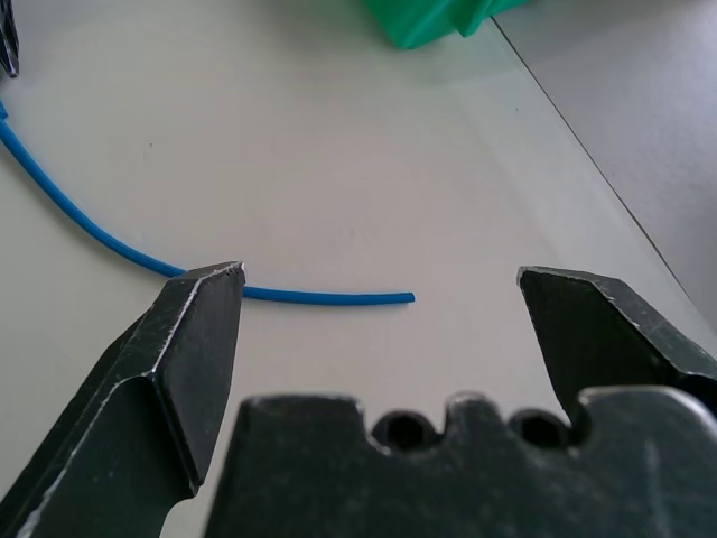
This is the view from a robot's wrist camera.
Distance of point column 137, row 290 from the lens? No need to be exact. 18 centimeters
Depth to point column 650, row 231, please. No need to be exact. 25 centimeters
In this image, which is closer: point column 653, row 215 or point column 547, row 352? Point column 547, row 352
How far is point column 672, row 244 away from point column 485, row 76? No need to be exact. 15 centimeters
